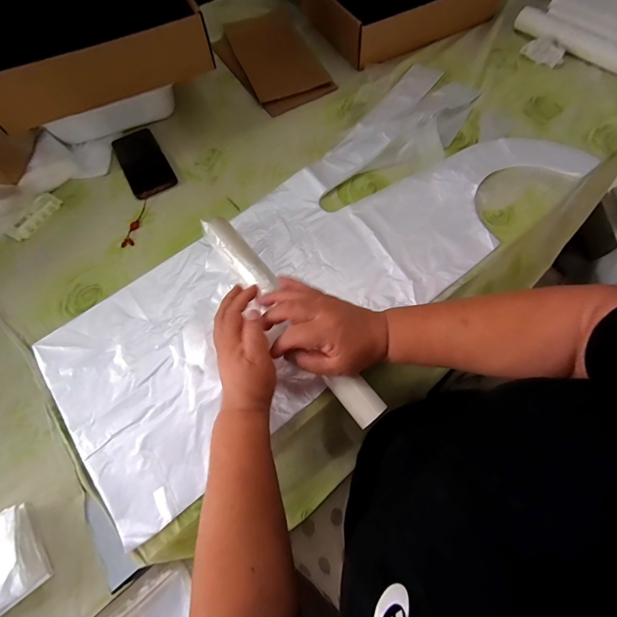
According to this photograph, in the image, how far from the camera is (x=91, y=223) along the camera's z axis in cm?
54.1

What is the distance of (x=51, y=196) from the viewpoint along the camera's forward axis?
0.56 m

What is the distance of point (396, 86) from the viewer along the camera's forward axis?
2.050 ft

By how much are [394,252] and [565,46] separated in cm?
58.0

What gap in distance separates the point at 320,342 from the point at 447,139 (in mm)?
466

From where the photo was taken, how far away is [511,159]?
21.78 inches

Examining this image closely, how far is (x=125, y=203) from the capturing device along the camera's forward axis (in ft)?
1.81

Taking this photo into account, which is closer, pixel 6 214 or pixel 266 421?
pixel 266 421

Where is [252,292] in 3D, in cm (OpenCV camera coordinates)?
(-6.9, -2.0, 40.0)

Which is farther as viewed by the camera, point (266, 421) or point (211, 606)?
point (266, 421)

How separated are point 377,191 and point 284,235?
17.4cm

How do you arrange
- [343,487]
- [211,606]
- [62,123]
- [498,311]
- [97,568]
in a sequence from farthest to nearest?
[62,123] > [343,487] > [97,568] > [498,311] > [211,606]

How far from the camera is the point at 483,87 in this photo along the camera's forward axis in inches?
24.22

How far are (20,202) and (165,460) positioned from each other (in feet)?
1.63

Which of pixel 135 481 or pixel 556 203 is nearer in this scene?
pixel 135 481

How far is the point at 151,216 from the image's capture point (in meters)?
0.54

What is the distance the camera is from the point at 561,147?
0.56 m

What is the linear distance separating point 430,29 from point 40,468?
1.11m

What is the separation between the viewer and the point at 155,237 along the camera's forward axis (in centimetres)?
52.7

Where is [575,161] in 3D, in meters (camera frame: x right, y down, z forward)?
(0.451, -0.248, 0.545)

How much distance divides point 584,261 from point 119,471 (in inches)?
44.71

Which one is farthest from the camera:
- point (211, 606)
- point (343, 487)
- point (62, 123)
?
point (62, 123)

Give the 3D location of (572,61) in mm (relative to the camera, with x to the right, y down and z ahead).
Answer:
(512, -479, 624)
